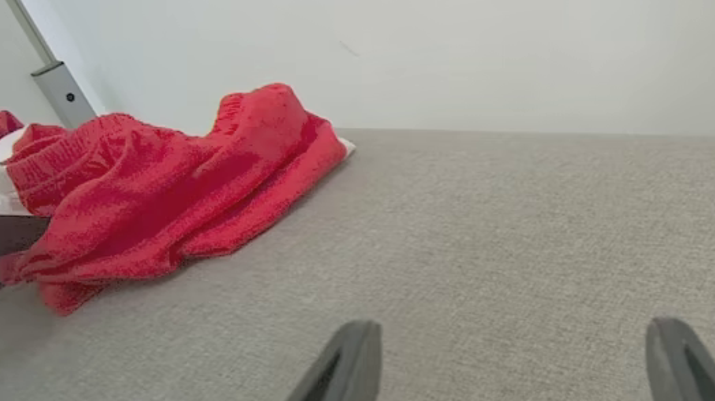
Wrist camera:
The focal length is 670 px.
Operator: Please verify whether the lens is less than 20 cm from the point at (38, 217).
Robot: No
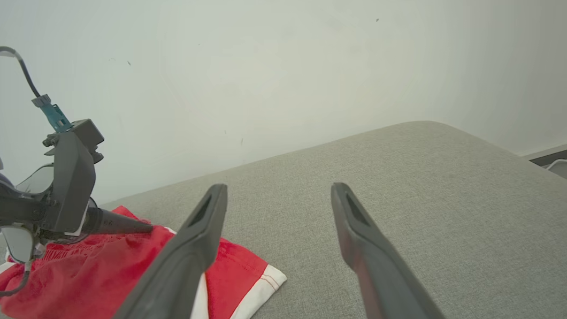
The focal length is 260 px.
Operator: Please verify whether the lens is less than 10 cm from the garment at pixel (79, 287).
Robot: No
